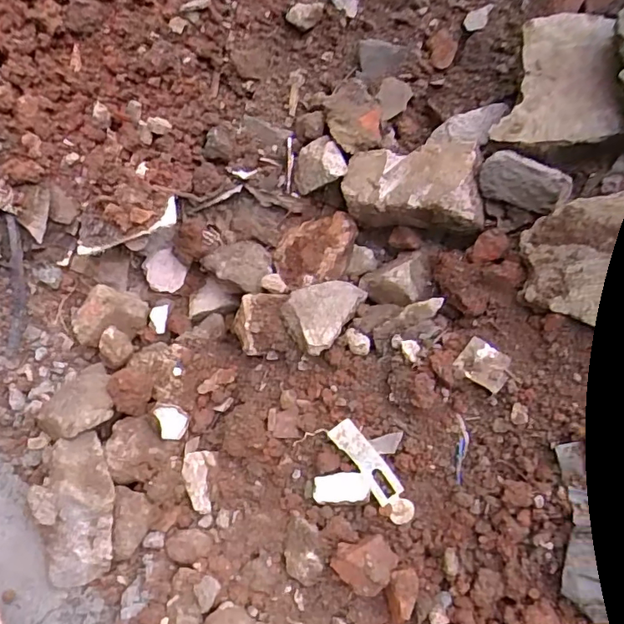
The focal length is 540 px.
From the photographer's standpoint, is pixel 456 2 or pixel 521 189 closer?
pixel 521 189

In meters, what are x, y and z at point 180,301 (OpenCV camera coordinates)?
(-0.248, -0.020, 1.002)

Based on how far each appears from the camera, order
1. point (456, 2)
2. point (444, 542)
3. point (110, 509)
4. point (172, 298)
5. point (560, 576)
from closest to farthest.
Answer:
1. point (560, 576)
2. point (444, 542)
3. point (110, 509)
4. point (456, 2)
5. point (172, 298)

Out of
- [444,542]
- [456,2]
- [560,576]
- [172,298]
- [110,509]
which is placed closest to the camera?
[560,576]

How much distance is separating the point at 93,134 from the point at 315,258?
0.446 m

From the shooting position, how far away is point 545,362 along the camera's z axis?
704 millimetres

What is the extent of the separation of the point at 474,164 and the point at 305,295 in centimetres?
30.0

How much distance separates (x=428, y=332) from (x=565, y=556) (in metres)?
0.320

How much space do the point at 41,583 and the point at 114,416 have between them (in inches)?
10.47

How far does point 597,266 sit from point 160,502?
69.5cm

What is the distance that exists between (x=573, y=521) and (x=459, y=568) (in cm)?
15.8

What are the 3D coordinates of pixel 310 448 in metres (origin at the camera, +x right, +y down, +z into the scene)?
(-0.003, 0.198, 0.768)

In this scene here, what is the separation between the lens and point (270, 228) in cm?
97.9

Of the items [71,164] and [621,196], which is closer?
[621,196]

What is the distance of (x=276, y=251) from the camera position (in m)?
0.923

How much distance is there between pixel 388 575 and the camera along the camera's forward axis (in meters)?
0.671

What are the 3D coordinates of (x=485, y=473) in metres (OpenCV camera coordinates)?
(0.230, 0.214, 0.711)

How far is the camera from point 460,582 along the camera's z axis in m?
0.696

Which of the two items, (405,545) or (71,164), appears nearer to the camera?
(405,545)

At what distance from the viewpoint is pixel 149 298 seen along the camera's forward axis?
1.016 metres

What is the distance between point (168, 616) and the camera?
732 mm

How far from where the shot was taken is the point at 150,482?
0.808 metres

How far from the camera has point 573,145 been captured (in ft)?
2.421
